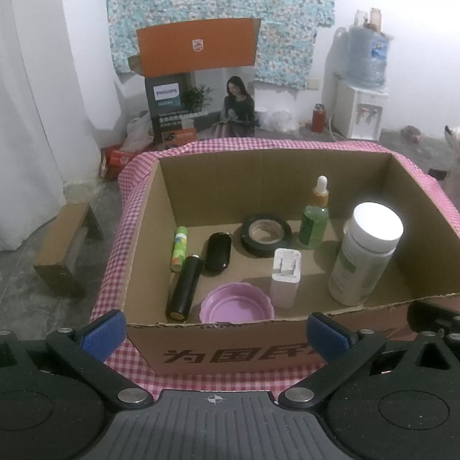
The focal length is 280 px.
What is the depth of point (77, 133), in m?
1.206
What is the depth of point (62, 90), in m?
1.023
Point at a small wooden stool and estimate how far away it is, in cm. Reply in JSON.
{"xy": [65, 248], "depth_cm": 81.4}
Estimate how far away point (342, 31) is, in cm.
124.1
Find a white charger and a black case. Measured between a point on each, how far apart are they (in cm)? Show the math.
White charger: at (285, 278), depth ≈ 26.7 cm
Black case: at (217, 252), depth ≈ 34.6 cm
Offset in the image plane ≈ 6.9 cm
Depth offset = 34.6 − 26.7 = 7.9 cm
Total distance = √(offset in the image plane² + depth offset²) = √(6.9² + 7.9²) = 10.5 cm
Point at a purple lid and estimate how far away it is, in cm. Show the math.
Location: (236, 304)
Edges: (200, 306), (270, 300)
Size in pixels = √((270 − 200)² + (306 − 300)²) = 70 px
Physical size ≈ 7.2 cm
Distance from the camera = focal length × physical size / size in pixels = 280 × 7.2 / 70 = 28.8 cm
